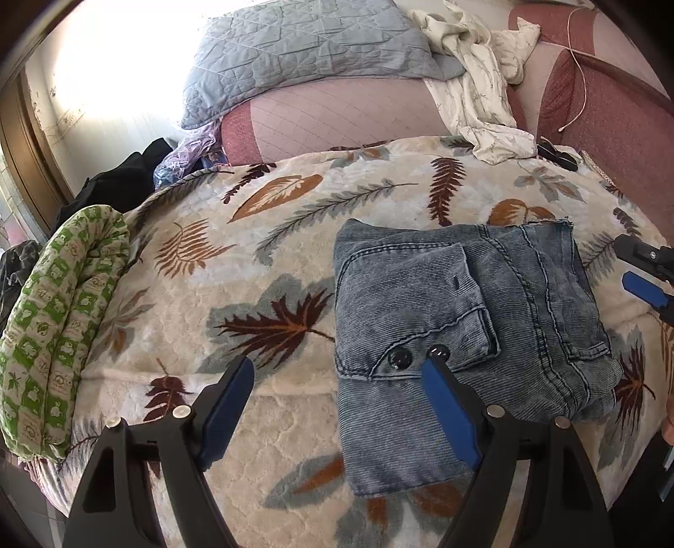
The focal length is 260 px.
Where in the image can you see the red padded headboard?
(611,110)

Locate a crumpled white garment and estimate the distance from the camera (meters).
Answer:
[480, 96], 0.396 meters

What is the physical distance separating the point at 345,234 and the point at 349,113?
38.7cm

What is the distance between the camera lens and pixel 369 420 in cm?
13.2

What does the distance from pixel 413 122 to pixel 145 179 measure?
0.701 m

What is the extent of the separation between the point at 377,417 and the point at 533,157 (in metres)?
0.613

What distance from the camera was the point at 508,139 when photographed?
0.382 metres

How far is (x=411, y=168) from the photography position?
0.401m

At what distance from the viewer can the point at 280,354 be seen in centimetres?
22.0

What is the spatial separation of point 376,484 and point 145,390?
0.240m

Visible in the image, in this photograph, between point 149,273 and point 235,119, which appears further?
point 235,119

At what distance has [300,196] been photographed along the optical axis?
39.6 centimetres

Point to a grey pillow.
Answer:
(304,55)

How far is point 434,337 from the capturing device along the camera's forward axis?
0.150m

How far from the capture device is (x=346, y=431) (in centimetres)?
13.9

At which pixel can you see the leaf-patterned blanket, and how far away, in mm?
(252, 261), 310 mm

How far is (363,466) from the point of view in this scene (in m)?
0.119

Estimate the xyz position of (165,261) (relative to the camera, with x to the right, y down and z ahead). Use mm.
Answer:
(-276, -48, 351)

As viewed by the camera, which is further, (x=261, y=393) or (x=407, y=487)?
(x=261, y=393)

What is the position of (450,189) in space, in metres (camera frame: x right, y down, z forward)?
(0.173, -0.155, 0.345)

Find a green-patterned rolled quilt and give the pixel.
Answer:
(58, 321)

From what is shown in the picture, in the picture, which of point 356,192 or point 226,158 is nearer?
point 356,192
